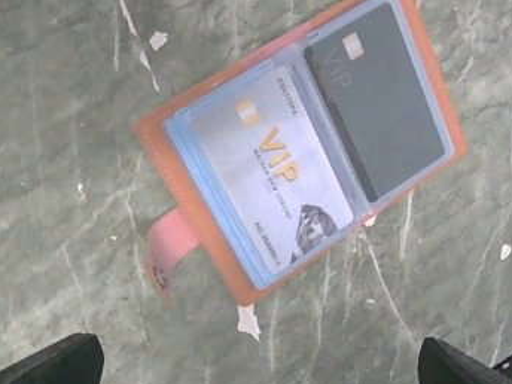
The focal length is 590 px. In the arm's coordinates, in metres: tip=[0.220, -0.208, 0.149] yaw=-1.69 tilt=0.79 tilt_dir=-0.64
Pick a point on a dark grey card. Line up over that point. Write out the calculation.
Dark grey card: at (360, 64)
Where the gripper would land: (154, 262)
Offset right in the picture ≈ 0.106 m
Offset up in the picture ≈ 0.093 m
Picture right, in the arm's axes = (cos(yaw), sin(yaw)) = (cos(-1.69), sin(-1.69)) = (-0.119, -0.993)
Picture up, in the arm's axes = (-sin(yaw), cos(yaw)) = (0.993, -0.119)
Move = offset right · picture right + offset up · picture up = 0.106 · (-0.119, -0.993) + 0.093 · (0.993, -0.119) = (0.080, -0.116) m
Goal = tip + move = (0.220, -0.208) + (0.080, -0.116) = (0.300, -0.324) m
Length of the move = √(0.080² + (-0.116)²) = 0.141 m
Lined up before the move (within 0.02 m)? 0.141 ≥ 0.02, so no
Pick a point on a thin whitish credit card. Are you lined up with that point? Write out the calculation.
Thin whitish credit card: at (258, 139)
Where the gripper would land: (154, 262)
Offset right in the picture ≈ 0.049 m
Offset up in the picture ≈ 0.056 m
Picture right, in the arm's axes = (cos(yaw), sin(yaw)) = (cos(-1.69), sin(-1.69)) = (-0.119, -0.993)
Picture up, in the arm's axes = (-sin(yaw), cos(yaw)) = (0.993, -0.119)
Move = offset right · picture right + offset up · picture up = 0.049 · (-0.119, -0.993) + 0.056 · (0.993, -0.119) = (0.050, -0.055) m
Goal = tip + move = (0.220, -0.208) + (0.050, -0.055) = (0.270, -0.263) m
Length of the move = √(0.050² + (-0.055)²) = 0.074 m
Lined up (within 0.02 m)? 0.074 ≥ 0.02, so no
